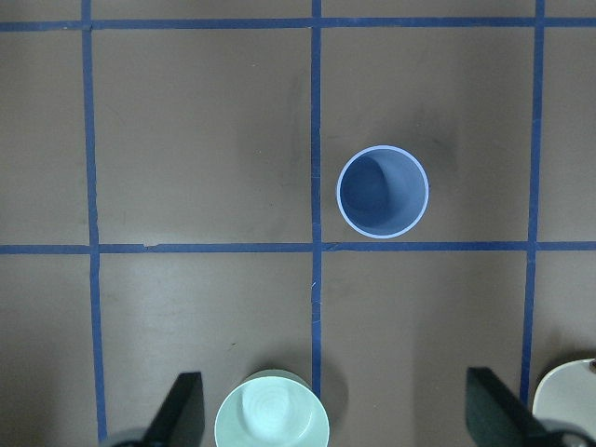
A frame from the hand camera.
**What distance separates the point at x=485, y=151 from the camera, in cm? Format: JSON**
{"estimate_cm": 46.7}

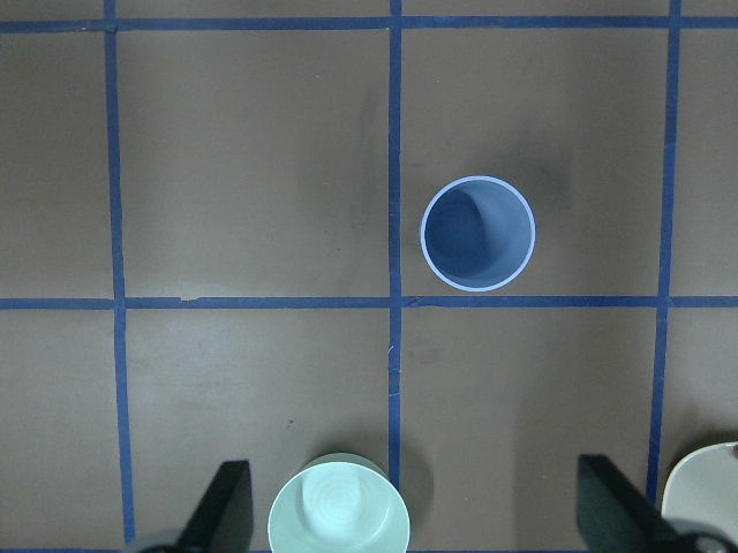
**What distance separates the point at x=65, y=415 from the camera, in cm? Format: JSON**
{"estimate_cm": 48.8}

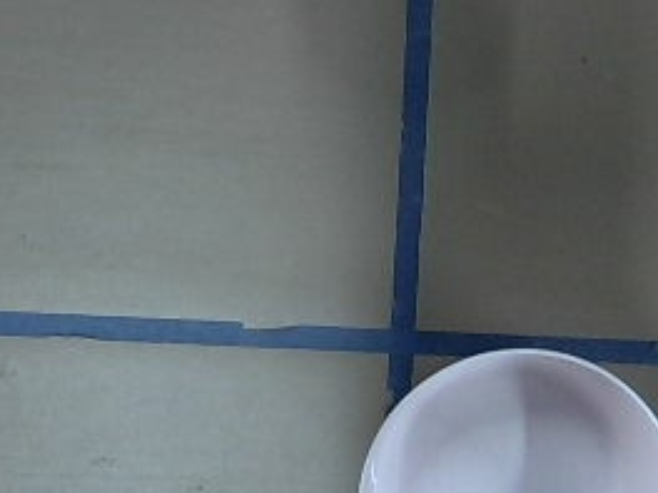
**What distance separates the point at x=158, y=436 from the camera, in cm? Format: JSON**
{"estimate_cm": 47.1}

